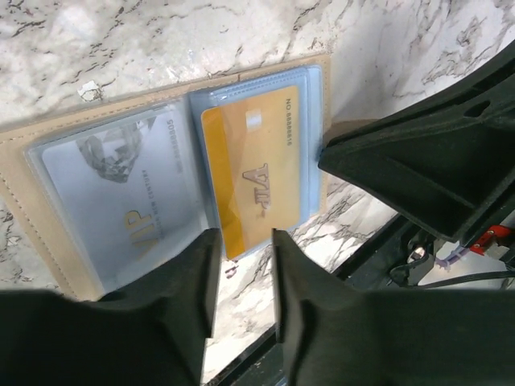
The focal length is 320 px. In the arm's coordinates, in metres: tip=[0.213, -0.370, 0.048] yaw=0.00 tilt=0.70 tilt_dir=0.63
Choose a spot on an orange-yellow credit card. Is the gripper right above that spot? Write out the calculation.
Orange-yellow credit card: pixel (251, 133)
Where the gripper would land: (227, 220)
Gap right in the image ≈ 0.014 m
Gap up in the image ≈ 0.043 m
Image right, in the arm's axes = (cos(yaw), sin(yaw)) = (cos(0.00), sin(0.00)) = (1.000, 0.000)
Image up, in the arm's axes = (-sin(yaw), cos(yaw)) = (0.000, 1.000)
Move = gap right × image right + gap up × image up = 0.014 × (1.000, 0.000) + 0.043 × (0.000, 1.000) = (0.014, 0.043) m
Target = tip + move = (0.213, -0.370) + (0.014, 0.043) = (0.227, -0.327) m
Length of the move = √(0.014² + 0.043²) = 0.045 m
Lined up (within 0.02 m)? 0.045 ≥ 0.02, so no
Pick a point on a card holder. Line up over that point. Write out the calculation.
Card holder: pixel (84, 227)
Where the gripper would land: (227, 220)
Gap right in the image ≈ -0.063 m
Gap up in the image ≈ 0.018 m, ignoring height (the point only appears below the landing spot because of the viewpoint)
Image right, in the arm's axes = (cos(yaw), sin(yaw)) = (cos(0.00), sin(0.00)) = (1.000, 0.000)
Image up, in the arm's axes = (-sin(yaw), cos(yaw)) = (0.000, 1.000)
Move = gap right × image right + gap up × image up = -0.063 × (1.000, 0.000) + 0.018 × (0.000, 1.000) = (-0.063, 0.018) m
Target = tip + move = (0.213, -0.370) + (-0.063, 0.018) = (0.150, -0.352) m
Length of the move = √((-0.063)² + 0.018²) = 0.066 m
Already lined up (within 0.02 m)? 0.066 ≥ 0.02, so no
